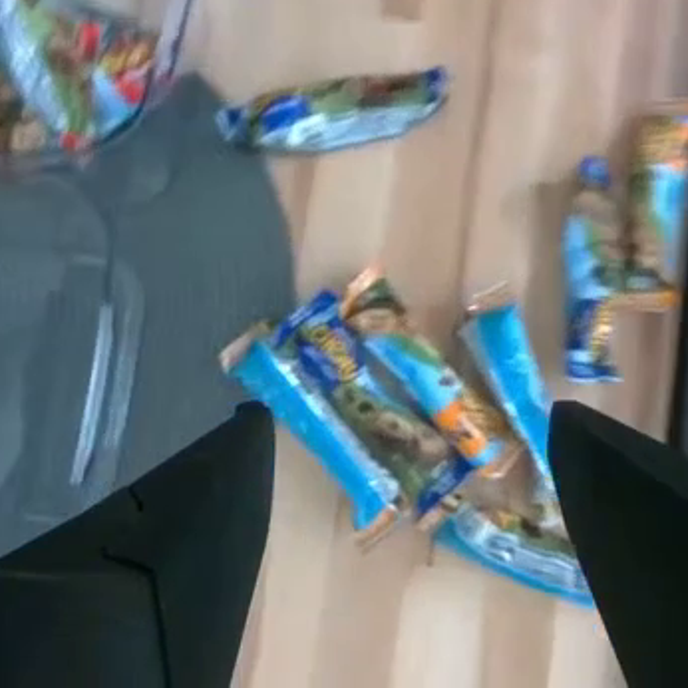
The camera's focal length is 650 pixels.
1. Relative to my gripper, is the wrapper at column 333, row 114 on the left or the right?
left
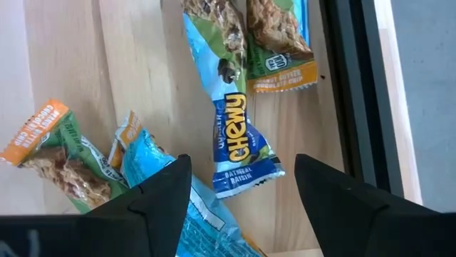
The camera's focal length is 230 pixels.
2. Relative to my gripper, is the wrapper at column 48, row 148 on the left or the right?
left
